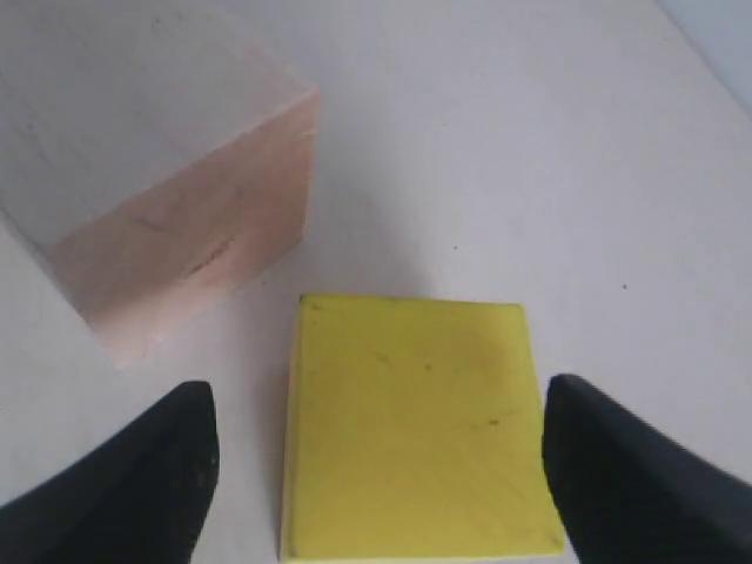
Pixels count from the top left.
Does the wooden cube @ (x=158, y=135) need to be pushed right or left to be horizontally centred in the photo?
right
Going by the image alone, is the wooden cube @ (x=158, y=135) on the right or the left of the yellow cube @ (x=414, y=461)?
left
